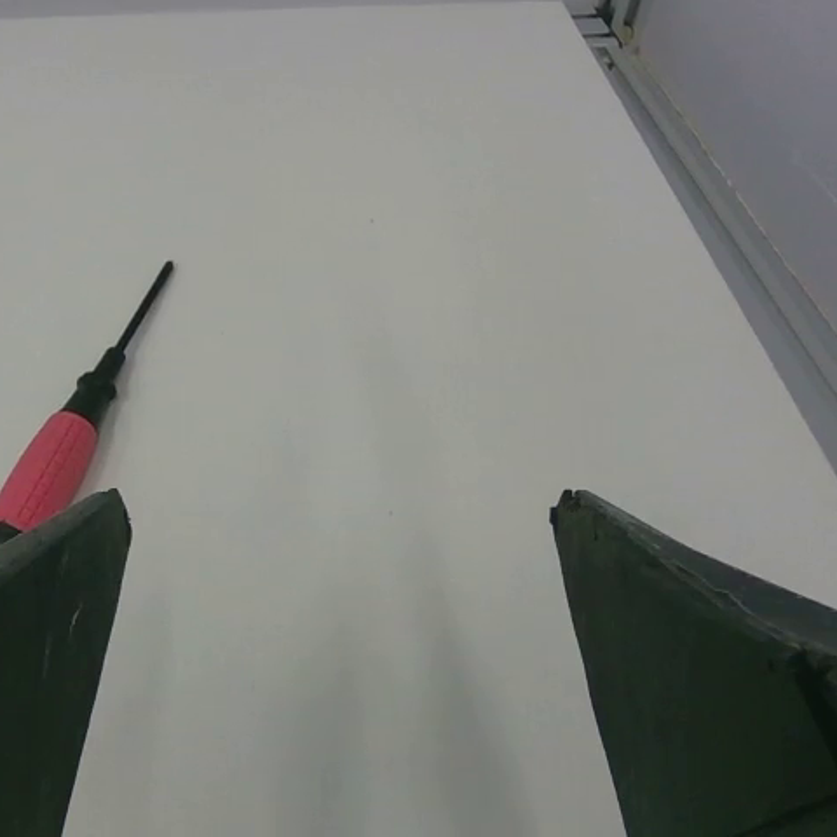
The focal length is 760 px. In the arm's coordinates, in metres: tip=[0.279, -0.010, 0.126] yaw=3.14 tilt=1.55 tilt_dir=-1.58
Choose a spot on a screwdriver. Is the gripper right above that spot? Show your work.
Screwdriver: pixel (70, 426)
Where the gripper would land: (337, 697)
Error right in the picture ≈ -0.102 m
Error up in the picture ≈ 0.096 m
Picture right, in the arm's axes = (cos(yaw), sin(yaw)) = (cos(3.14), sin(3.14)) = (-1.000, 0.002)
Picture up, in the arm's axes = (-sin(yaw), cos(yaw)) = (-0.002, -1.000)
Move = error right · picture right + error up · picture up = -0.102 · (-1.000, 0.002) + 0.096 · (-0.002, -1.000) = (0.102, -0.096) m
Target = tip + move = (0.279, -0.010) + (0.102, -0.096) = (0.381, -0.106) m
Distance to move = √(0.102² + (-0.096)²) = 0.140 m
Lined up (within 0.02 m)? 0.140 ≥ 0.02, so no
